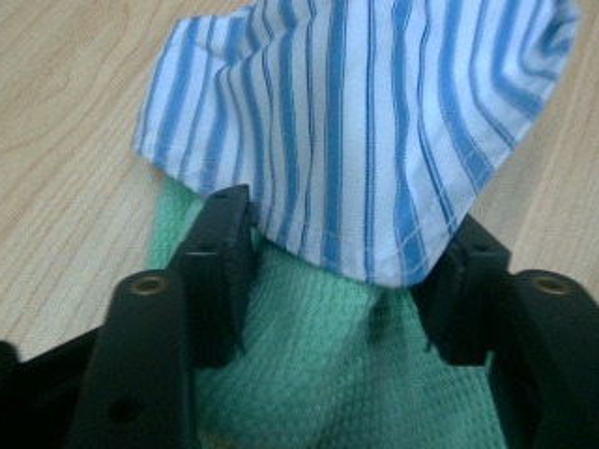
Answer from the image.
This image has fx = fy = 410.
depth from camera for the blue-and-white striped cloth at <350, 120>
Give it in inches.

3.6

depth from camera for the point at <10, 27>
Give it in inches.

6.1

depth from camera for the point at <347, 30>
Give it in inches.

3.5

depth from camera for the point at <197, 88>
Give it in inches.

5.4

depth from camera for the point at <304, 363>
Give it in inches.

3.4

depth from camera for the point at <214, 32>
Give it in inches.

5.6

